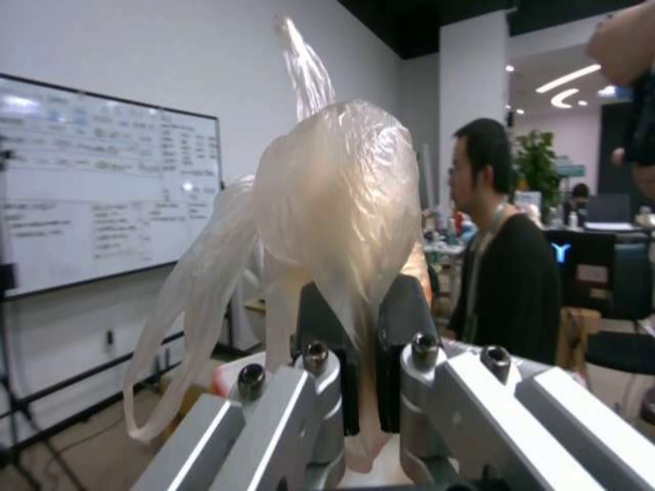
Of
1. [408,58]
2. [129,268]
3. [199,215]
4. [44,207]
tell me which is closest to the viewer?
[44,207]

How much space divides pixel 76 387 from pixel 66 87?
145.2 centimetres

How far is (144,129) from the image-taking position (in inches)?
91.34

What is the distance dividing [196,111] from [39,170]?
119.6 centimetres

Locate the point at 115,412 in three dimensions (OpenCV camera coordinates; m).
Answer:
(-1.502, 0.872, 2.347)

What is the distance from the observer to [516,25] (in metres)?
5.163

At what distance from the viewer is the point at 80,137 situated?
1.985 m

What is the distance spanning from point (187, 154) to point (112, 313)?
3.423 ft

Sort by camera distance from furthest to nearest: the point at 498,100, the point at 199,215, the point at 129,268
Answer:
the point at 498,100, the point at 199,215, the point at 129,268

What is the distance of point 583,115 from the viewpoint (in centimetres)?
530.9

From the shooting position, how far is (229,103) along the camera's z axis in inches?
120.70

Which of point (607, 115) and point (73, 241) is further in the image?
point (607, 115)

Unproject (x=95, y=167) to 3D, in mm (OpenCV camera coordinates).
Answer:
(-1446, -386, 2064)

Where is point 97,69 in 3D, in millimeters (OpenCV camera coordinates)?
(-1492, -884, 2146)

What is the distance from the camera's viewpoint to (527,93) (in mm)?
5474

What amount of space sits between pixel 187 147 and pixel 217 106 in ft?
1.635

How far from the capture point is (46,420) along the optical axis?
6.854 ft

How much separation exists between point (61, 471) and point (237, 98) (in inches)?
97.15

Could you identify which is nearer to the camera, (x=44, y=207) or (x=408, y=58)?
(x=44, y=207)

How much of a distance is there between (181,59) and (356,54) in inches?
118.99

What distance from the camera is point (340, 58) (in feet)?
15.182

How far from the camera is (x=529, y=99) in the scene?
18.027 feet

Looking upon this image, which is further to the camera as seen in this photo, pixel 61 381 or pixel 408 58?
pixel 408 58
